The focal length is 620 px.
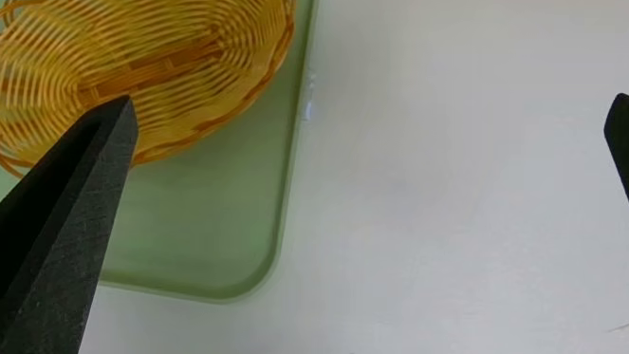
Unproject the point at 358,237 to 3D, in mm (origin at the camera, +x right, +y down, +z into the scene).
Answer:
(25, 34, 355)

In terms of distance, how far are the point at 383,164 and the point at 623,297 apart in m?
0.152

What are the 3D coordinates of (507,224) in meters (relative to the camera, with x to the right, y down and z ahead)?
(0.109, 0.027, 0.352)

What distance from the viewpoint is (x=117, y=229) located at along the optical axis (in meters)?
0.359

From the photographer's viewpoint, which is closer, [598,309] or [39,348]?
[39,348]

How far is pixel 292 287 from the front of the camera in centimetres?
35.5

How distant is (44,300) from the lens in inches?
3.10

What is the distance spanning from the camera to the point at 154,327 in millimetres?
356

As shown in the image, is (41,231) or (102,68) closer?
(41,231)

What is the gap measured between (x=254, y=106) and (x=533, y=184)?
167 mm

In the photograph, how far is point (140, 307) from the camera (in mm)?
357

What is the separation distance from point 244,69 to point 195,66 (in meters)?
0.028

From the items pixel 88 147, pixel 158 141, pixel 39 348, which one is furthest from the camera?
pixel 158 141

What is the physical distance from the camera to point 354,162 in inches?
14.08

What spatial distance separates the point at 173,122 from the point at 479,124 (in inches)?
6.87

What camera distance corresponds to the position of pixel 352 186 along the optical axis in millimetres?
357

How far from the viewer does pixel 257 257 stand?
0.356 m

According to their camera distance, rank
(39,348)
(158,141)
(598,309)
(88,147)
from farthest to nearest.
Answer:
(598,309)
(158,141)
(88,147)
(39,348)

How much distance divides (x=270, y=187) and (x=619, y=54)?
0.717ft

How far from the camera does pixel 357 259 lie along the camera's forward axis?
354 millimetres

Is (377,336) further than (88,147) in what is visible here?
Yes

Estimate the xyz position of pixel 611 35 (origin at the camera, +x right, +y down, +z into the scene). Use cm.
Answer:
(17.5, -8.3, 35.6)

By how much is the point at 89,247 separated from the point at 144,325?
27.8 centimetres
